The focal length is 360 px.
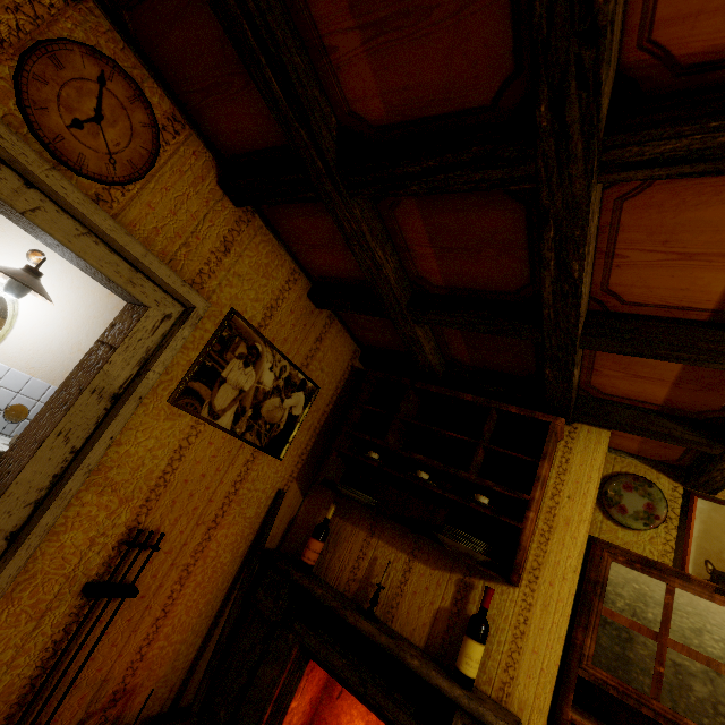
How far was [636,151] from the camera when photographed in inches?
35.4

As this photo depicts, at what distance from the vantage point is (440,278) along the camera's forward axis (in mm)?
1849

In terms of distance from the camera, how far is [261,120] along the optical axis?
148 centimetres

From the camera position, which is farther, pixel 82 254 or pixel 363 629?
pixel 363 629

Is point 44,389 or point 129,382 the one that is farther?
point 44,389

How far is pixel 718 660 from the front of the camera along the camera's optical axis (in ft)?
5.49

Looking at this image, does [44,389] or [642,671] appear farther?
[44,389]

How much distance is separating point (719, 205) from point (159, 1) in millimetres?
1881

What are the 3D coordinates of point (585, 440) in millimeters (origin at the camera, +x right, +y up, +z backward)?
(1407, -490, -2291)

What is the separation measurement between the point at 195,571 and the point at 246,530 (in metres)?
0.37

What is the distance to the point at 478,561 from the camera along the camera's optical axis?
79.0 inches

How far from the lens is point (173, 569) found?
2.03 metres

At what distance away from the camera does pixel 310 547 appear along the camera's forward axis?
248cm

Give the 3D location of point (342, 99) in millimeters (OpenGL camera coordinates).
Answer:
(-68, 903, -1243)

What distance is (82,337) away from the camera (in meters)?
3.70

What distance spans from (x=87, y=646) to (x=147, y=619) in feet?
0.91

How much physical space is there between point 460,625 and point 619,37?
255cm

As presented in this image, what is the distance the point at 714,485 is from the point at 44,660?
3635 mm

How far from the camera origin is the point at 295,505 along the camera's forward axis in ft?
9.16

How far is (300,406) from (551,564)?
181cm

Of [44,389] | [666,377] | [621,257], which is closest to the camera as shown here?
[621,257]

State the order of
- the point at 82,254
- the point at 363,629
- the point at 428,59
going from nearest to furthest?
the point at 428,59 → the point at 82,254 → the point at 363,629

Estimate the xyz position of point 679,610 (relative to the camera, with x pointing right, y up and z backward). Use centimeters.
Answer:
(158, -124, -181)
